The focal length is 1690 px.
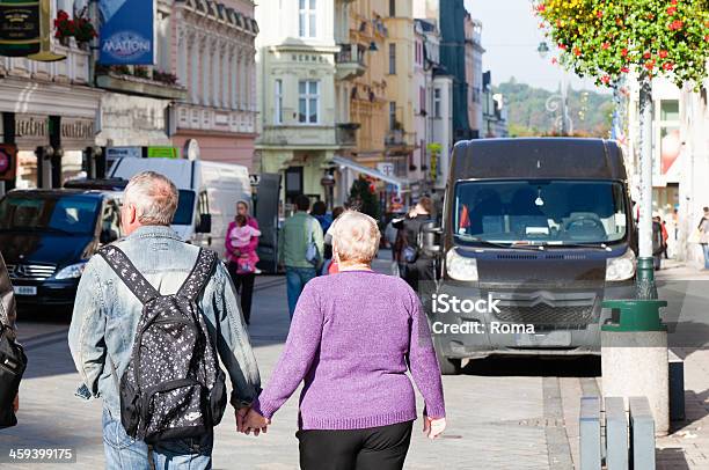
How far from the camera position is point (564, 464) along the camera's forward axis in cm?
1042

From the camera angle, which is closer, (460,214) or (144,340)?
(144,340)

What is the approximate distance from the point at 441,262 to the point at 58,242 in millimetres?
7966

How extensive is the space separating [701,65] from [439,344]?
20.3 feet

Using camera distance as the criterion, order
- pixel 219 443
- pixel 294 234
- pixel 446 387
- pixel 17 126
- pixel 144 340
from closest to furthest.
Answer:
pixel 144 340, pixel 219 443, pixel 446 387, pixel 294 234, pixel 17 126

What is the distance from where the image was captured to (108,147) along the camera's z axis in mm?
41750

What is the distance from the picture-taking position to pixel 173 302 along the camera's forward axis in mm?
6078

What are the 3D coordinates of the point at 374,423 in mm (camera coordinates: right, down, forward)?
(76, 710, 6375)

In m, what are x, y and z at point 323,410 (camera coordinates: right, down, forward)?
(-0.12, 0.66, 6.40)

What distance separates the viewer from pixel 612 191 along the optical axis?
53.9 feet

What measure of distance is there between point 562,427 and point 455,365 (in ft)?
14.1

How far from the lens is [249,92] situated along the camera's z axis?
61719mm

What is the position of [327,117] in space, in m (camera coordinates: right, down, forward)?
(-1.17, -5.03, 72.38)

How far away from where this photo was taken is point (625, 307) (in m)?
11.8

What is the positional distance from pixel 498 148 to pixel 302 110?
55.4 m

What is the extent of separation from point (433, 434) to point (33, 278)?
15.9 metres

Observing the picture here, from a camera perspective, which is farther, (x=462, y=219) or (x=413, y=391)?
(x=462, y=219)

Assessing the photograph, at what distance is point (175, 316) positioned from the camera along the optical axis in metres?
6.03

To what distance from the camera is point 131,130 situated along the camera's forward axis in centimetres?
4372

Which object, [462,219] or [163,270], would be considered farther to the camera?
[462,219]

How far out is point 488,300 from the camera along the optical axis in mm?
15531

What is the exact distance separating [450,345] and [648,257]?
169 inches

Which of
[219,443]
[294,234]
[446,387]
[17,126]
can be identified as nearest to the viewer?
[219,443]
